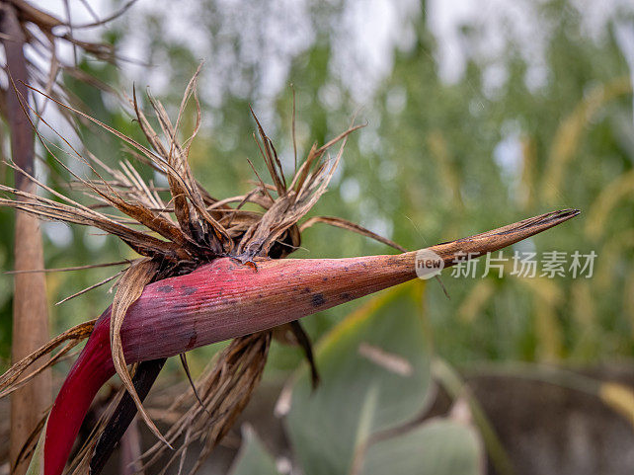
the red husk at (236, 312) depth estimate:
27.8 centimeters
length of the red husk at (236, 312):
18.0 centimeters
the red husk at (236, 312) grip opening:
2.5 centimeters
